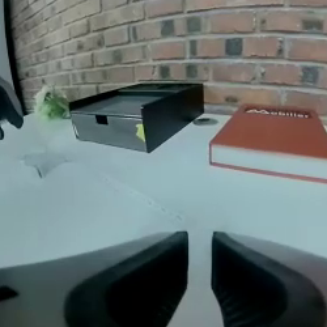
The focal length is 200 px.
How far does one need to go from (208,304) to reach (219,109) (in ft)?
1.472

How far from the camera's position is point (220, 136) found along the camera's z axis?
0.278 metres

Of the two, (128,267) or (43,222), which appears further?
(43,222)

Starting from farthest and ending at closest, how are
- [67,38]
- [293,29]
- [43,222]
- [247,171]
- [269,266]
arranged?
[67,38] → [293,29] → [247,171] → [43,222] → [269,266]

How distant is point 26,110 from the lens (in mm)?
1133

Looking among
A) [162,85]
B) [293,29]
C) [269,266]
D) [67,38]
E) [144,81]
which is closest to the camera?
[269,266]

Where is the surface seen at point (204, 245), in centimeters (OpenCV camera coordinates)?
(3.4, 7.3, 16.8)

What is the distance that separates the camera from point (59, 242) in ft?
0.630

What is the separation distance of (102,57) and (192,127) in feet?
1.439

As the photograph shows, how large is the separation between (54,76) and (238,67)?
81.0 cm

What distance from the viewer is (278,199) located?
0.196 metres

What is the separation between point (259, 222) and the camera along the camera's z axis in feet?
0.574

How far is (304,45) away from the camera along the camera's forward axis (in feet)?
0.990

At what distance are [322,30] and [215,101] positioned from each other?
12.01 inches

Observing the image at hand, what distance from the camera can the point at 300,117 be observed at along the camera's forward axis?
0.313 metres

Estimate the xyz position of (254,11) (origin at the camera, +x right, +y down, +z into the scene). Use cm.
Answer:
(18.7, -33.2, 32.3)

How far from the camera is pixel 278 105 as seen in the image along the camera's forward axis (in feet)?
1.299

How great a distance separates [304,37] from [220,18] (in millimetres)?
197

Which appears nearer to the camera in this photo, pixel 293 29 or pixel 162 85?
pixel 293 29

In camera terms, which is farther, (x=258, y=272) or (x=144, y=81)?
(x=144, y=81)

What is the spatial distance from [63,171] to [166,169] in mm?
169

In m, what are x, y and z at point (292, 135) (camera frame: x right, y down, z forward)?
(0.191, -0.039, 0.252)

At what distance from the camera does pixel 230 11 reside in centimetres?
35.0
